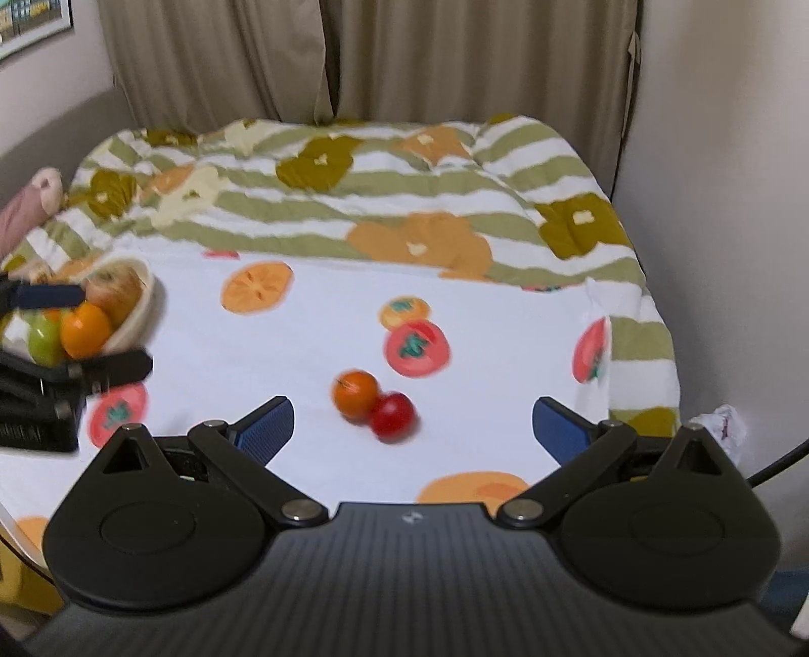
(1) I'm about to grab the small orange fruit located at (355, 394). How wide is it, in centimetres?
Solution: About 3.5 centimetres across.
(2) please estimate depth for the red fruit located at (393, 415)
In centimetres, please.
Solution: Roughly 26.0 centimetres from the viewpoint.
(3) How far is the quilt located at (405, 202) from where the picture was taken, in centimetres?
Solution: Somewhere near 79.9 centimetres.
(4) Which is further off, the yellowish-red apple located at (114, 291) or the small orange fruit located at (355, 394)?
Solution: That's the yellowish-red apple.
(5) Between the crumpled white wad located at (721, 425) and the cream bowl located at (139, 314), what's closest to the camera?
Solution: The cream bowl, by the look of it.
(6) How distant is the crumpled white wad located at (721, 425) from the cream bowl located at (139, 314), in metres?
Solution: That's roughly 0.888 metres.
